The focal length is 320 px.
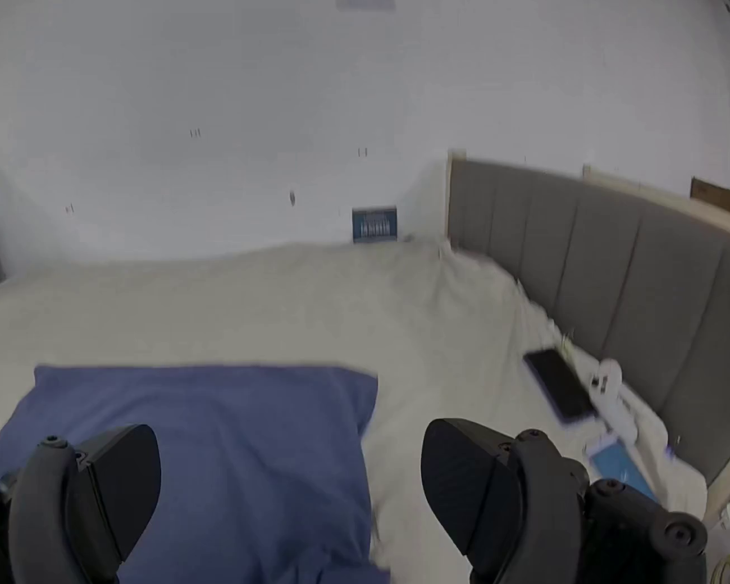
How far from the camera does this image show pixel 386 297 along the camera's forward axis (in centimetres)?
74.7

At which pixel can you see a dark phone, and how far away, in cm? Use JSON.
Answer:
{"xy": [563, 393], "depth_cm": 44.7}

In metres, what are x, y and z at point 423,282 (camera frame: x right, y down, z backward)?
(0.149, -0.023, -0.810)

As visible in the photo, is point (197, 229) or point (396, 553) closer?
point (396, 553)

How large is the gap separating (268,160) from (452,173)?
2.180ft

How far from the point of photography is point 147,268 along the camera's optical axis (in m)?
0.948

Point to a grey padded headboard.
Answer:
[630, 268]

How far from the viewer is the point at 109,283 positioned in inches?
31.46

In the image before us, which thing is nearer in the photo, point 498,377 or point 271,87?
point 498,377

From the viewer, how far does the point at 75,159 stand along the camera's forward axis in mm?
833

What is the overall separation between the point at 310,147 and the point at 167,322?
778 millimetres

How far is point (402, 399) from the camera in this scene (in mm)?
464

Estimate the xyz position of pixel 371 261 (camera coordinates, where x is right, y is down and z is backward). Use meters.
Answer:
(0.020, -0.090, -0.960)

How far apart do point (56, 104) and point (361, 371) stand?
4.985 feet

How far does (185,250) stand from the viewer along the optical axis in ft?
3.608

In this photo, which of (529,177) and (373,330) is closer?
(373,330)

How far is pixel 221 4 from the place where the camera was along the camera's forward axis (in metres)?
0.744

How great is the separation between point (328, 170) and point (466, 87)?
65.6cm

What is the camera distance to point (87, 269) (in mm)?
920
